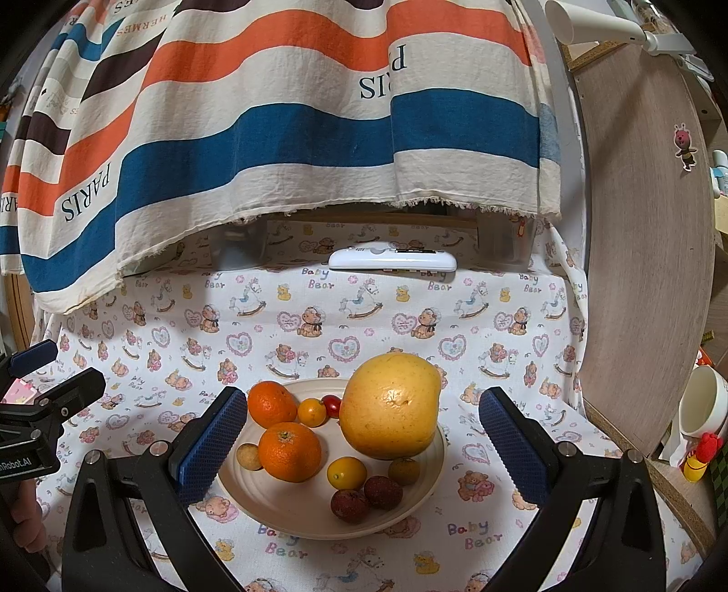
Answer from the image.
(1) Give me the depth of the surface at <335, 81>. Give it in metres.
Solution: 0.248 metres
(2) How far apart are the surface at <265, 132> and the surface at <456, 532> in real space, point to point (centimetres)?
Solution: 36.2 centimetres
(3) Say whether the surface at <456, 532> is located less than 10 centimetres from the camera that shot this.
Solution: no
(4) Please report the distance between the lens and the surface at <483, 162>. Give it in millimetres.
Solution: 213 millimetres
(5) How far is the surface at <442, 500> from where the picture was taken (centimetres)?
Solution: 17.1 centimetres
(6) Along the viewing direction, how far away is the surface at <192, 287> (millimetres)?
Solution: 300 millimetres
